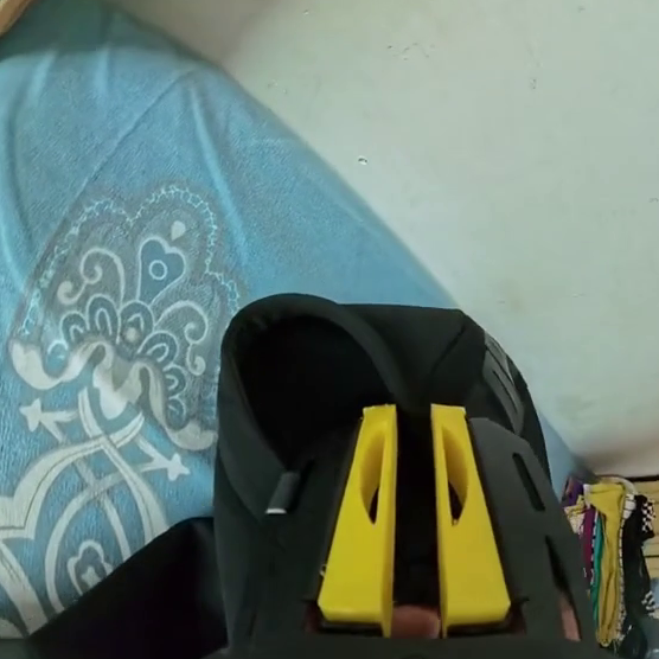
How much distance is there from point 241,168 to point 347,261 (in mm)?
123

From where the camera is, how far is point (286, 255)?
0.270 m

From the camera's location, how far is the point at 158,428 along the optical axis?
174mm

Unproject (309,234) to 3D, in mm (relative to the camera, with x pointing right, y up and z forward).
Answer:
(-19, 82, 292)

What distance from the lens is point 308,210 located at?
0.981 feet

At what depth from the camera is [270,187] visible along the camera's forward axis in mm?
278

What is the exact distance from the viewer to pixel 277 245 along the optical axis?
0.267m

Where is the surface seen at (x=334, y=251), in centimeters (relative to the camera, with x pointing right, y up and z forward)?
(0.3, 7.0, 30.5)

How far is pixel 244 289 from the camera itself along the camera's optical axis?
0.784 ft

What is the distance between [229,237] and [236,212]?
23 millimetres

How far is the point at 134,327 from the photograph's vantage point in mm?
185

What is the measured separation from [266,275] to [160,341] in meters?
0.091

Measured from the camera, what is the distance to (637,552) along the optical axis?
403mm

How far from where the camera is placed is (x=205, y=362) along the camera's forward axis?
0.206m

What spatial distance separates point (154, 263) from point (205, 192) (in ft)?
0.226

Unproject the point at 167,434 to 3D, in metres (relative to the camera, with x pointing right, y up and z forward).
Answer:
(-0.094, -0.053, 0.176)

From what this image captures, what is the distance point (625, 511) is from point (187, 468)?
870 mm
